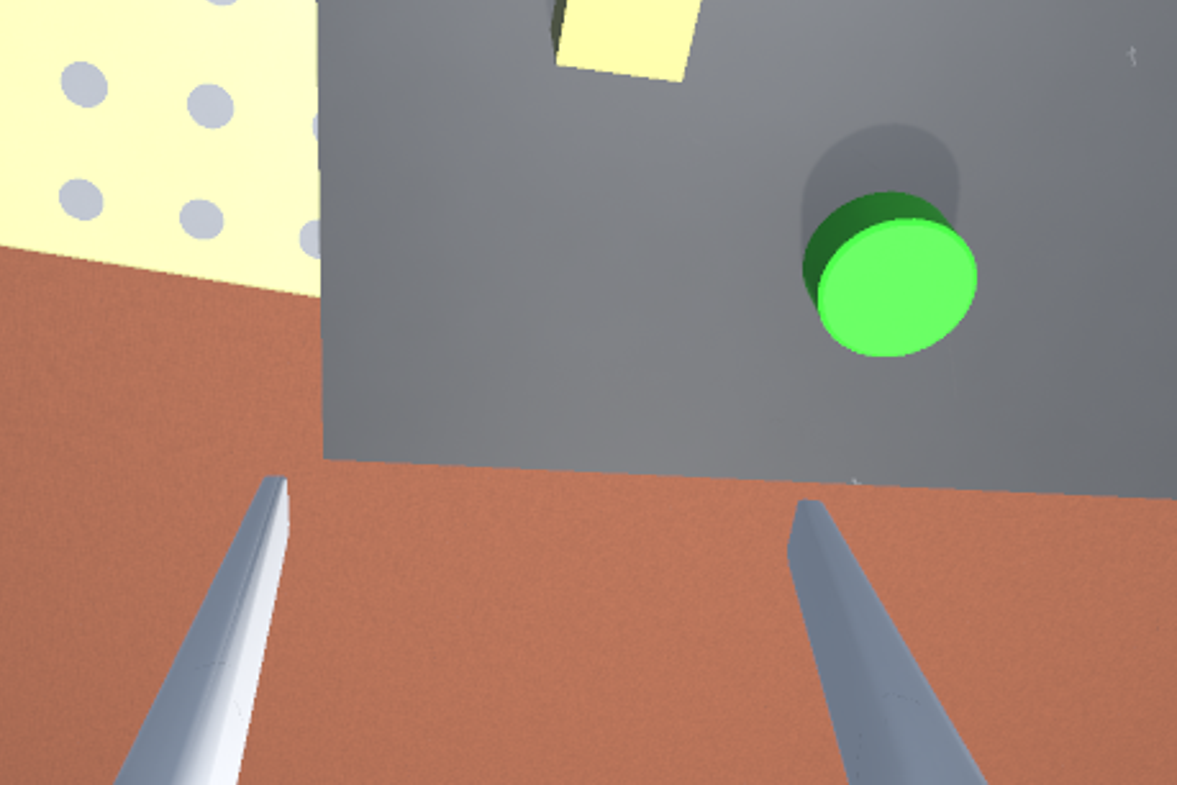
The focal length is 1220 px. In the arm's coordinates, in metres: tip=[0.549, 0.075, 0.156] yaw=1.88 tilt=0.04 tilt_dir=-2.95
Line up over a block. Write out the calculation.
Block: at (629, 8)
Spot straight below the gripper: (512, 56)
Error right in the image ≈ 0.026 m
Error up in the image ≈ 0.023 m
Image right, in the arm's axes = (cos(yaw), sin(yaw)) = (cos(1.88), sin(1.88)) = (-0.304, 0.953)
Image up, in the arm's axes = (-sin(yaw), cos(yaw)) = (-0.953, -0.304)
Move = error right × image right + error up × image up = 0.026 × (-0.304, 0.953) + 0.023 × (-0.953, -0.304) = (-0.030, 0.018) m
New position = tip + move = (0.549, 0.075) + (-0.030, 0.018) = (0.519, 0.093) m
Distance to move = √((-0.030)² + 0.018²) = 0.035 m
Lined up before the move (within 0.02 m)? 0.035 ≥ 0.02, so no
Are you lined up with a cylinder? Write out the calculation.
Cylinder: at (888, 275)
Spot straight below the gripper: (512, 56)
Error right in the image ≈ 0.108 m
Error up in the image ≈ -0.051 m
Image right, in the arm's axes = (cos(yaw), sin(yaw)) = (cos(1.88), sin(1.88)) = (-0.304, 0.953)
Image up, in the arm's axes = (-sin(yaw), cos(yaw)) = (-0.953, -0.304)
Move = error right × image right + error up × image up = 0.108 × (-0.304, 0.953) + (-0.051) × (-0.953, -0.304) = (0.016, 0.118) m
New position = tip + move = (0.549, 0.075) + (0.016, 0.118) = (0.565, 0.193) m
Distance to move = √(0.016² + 0.118²) = 0.119 m
Lined up (within 0.02 m)? 0.119 ≥ 0.02, so no
